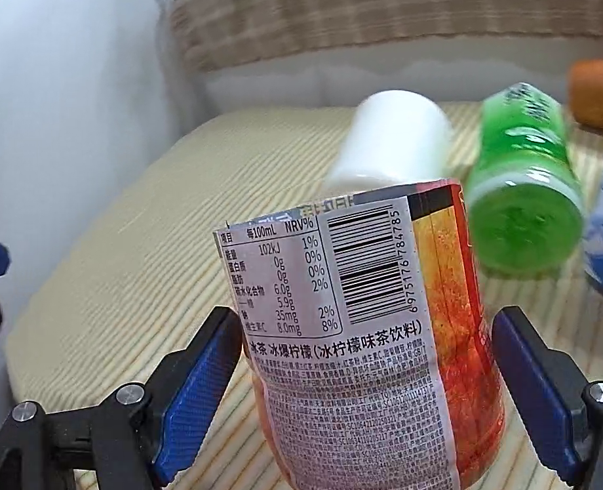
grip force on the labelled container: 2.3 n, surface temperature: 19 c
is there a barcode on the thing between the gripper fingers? yes, there is
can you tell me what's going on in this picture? a gripper with blue-padded fingers is around a container with a red and orange label, with a green bottle, a white cylinder and other things behind it on a striped cloth surface.
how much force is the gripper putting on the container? the grip force on it is 2.3 n.
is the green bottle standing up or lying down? lying down
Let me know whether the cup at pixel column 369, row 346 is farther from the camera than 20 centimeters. No.
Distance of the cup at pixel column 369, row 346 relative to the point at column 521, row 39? Around 33.5 centimeters.
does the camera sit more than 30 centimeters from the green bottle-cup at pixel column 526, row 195 No.
